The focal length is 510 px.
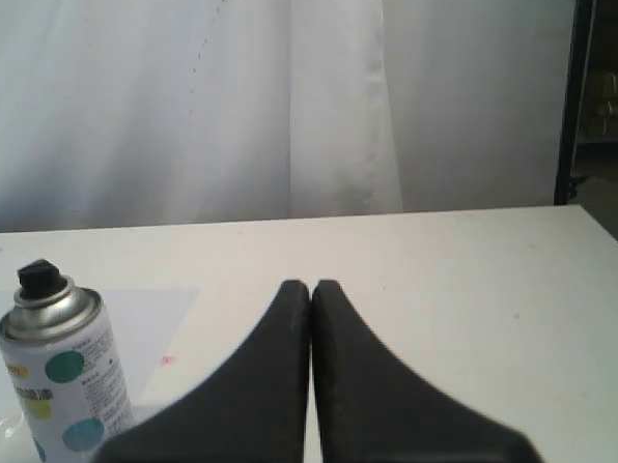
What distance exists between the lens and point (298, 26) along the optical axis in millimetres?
706

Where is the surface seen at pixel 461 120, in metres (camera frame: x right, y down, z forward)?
(0.232, -0.169, 0.776)

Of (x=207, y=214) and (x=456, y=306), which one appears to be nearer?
(x=456, y=306)

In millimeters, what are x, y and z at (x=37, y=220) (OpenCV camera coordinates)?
(-454, -20, 857)

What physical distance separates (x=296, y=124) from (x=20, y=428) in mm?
516

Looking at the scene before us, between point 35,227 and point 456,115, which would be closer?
point 456,115

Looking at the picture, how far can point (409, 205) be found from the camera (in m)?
0.814

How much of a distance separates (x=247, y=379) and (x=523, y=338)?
44.2 cm

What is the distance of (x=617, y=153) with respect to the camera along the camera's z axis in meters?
3.156

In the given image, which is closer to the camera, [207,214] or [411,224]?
[411,224]

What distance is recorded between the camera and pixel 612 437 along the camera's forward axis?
0.362 meters

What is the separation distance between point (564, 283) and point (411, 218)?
0.222 m

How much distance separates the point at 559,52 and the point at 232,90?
0.491 meters

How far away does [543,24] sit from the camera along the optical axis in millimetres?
749

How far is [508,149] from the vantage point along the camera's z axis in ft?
2.611

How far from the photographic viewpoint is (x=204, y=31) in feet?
2.388

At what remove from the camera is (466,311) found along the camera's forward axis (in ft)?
1.662
